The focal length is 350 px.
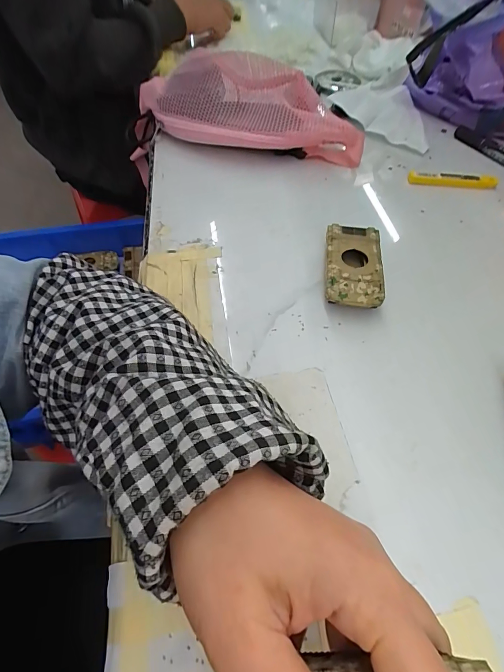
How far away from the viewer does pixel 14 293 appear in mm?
239

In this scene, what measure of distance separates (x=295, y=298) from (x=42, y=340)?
0.674ft

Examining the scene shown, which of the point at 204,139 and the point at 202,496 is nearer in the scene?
the point at 202,496

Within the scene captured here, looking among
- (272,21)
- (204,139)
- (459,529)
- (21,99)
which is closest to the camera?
(459,529)

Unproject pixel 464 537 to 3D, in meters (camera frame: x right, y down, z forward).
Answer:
(0.130, 0.123, 0.217)

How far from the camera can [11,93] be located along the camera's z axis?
2.252 feet

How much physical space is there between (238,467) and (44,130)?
2.879 ft

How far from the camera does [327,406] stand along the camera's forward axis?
266 millimetres

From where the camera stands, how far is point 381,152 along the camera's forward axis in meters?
0.472

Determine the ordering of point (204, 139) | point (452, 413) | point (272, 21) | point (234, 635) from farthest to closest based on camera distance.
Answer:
1. point (272, 21)
2. point (204, 139)
3. point (452, 413)
4. point (234, 635)

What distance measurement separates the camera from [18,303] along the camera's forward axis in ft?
0.790

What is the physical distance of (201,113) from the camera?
45.1 centimetres

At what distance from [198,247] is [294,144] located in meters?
0.201

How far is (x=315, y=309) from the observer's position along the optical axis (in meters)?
0.319

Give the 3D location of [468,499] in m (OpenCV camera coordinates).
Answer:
(0.140, 0.105, 0.229)

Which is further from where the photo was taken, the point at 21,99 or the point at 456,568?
the point at 21,99

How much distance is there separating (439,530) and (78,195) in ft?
3.259

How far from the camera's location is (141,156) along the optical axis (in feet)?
2.105

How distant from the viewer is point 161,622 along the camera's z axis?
191mm

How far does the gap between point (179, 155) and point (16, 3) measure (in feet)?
1.031

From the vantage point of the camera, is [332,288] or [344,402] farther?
[332,288]

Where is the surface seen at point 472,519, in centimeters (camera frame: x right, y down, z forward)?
(13.8, 11.5, 22.2)

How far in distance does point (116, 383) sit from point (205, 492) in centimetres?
7.1
